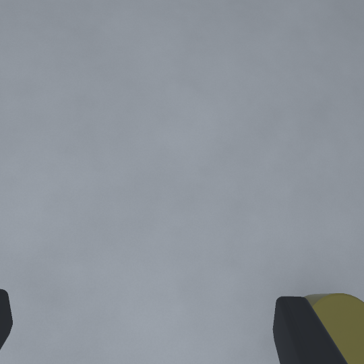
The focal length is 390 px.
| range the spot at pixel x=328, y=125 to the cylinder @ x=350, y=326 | 139 mm |
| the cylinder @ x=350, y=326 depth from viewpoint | 209 mm |
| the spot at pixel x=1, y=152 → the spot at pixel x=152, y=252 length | 109 mm |
